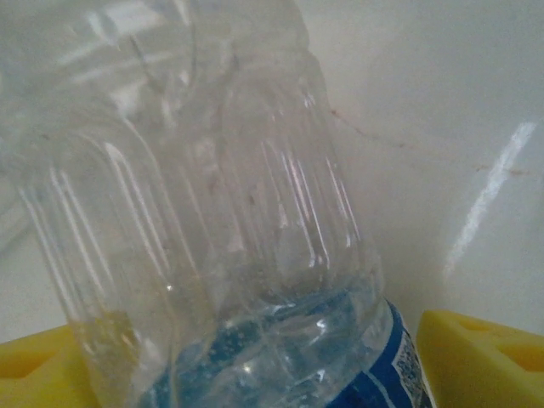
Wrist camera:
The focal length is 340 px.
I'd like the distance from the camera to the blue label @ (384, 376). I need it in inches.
2.6 inches
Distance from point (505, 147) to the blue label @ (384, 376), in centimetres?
7.5 centimetres
